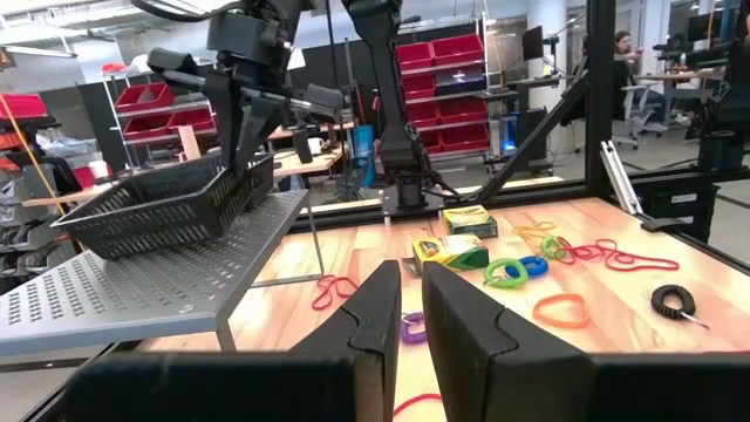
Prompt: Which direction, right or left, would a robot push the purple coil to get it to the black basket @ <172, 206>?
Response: left

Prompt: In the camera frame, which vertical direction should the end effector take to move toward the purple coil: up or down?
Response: down

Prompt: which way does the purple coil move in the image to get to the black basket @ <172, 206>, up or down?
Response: up

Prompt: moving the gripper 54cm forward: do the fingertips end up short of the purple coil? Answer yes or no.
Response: No

